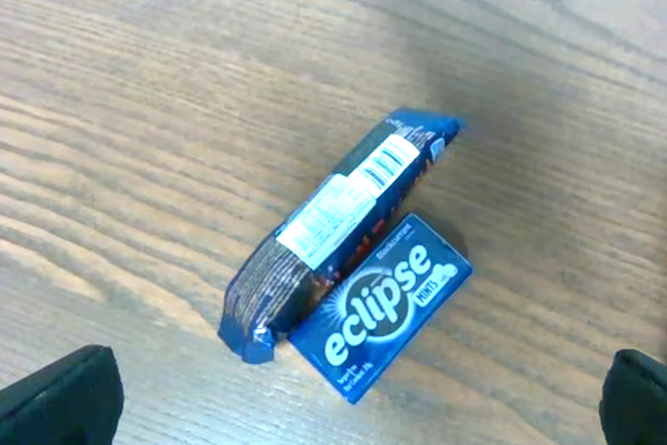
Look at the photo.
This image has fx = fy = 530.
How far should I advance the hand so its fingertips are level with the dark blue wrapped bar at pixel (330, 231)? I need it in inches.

5.0 in

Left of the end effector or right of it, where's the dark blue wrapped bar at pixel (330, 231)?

left

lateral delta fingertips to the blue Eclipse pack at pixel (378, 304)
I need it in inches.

right: 0.4 in

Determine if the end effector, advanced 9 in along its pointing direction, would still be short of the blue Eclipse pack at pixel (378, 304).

no

